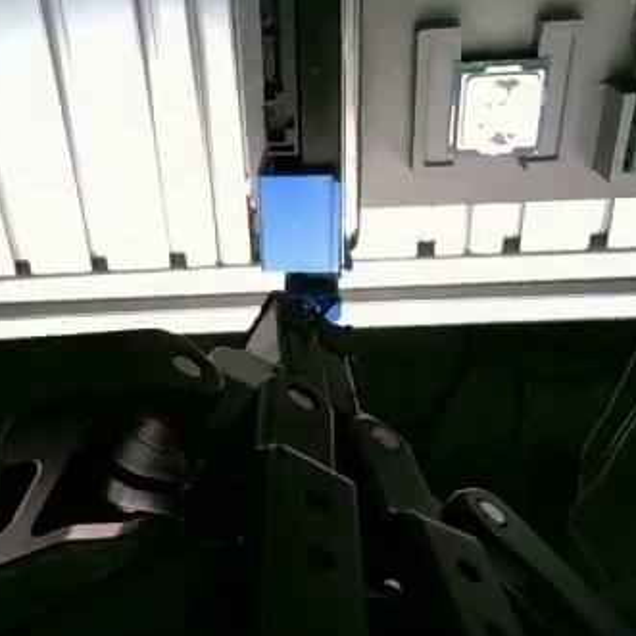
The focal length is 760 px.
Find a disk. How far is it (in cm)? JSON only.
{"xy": [302, 221], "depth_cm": 19.5}
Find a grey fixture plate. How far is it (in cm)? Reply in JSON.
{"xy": [487, 183], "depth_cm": 33.1}
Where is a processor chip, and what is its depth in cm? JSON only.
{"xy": [502, 106], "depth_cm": 30.4}
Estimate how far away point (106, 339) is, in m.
0.109
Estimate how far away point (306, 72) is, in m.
0.179
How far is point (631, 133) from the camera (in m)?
0.296
